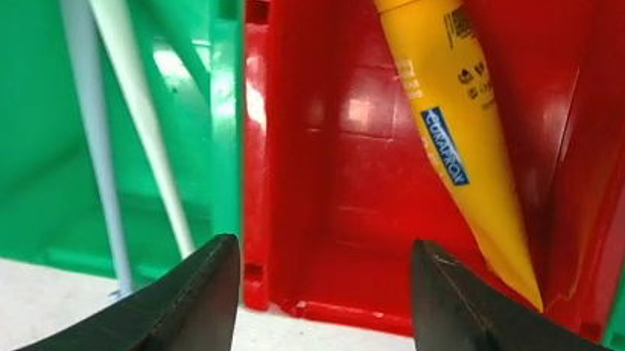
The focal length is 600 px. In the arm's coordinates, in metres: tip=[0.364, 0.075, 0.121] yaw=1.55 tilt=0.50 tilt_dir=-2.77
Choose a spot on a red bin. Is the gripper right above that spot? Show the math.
Red bin: pixel (323, 104)
Spot straight below the gripper: (383, 115)
Gap right in the image ≈ -0.023 m
Gap up in the image ≈ 0.008 m
Image right, in the arm's axes = (cos(yaw), sin(yaw)) = (cos(1.55), sin(1.55)) = (0.021, 1.000)
Image up, in the arm's axes = (-sin(yaw), cos(yaw)) = (-1.000, 0.021)
Move = gap right · image right + gap up · image up = -0.023 · (0.021, 1.000) + 0.008 · (-1.000, 0.021) = (-0.008, -0.023) m
Goal = tip + move = (0.364, 0.075) + (-0.008, -0.023) = (0.356, 0.052) m
Length of the move = √((-0.008)² + (-0.023)²) = 0.024 m
Lined up (within 0.02 m)? 0.024 ≥ 0.02, so no
